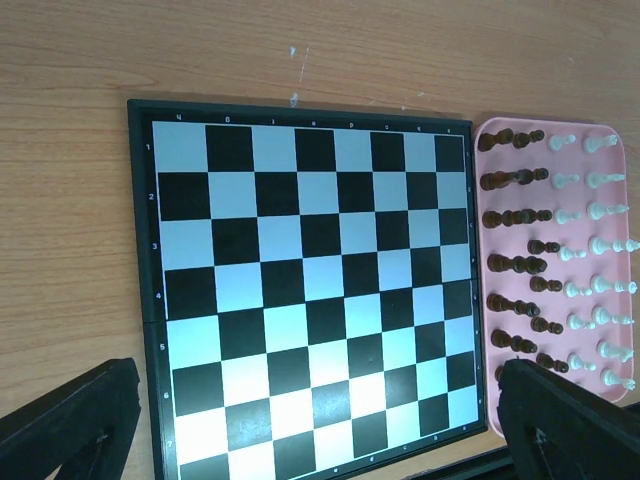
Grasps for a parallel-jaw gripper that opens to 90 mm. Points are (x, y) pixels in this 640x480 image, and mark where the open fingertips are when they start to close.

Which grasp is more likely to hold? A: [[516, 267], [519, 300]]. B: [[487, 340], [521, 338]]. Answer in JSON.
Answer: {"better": "B", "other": "misses"}

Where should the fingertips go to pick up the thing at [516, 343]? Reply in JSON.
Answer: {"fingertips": [[504, 323], [506, 356]]}

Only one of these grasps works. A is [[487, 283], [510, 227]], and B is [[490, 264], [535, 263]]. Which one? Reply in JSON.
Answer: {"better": "B", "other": "slips"}

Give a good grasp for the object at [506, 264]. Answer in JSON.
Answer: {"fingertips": [[499, 290], [525, 238]]}

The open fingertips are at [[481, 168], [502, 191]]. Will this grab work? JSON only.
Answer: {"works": true}

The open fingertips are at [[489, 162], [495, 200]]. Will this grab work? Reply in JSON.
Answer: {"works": true}

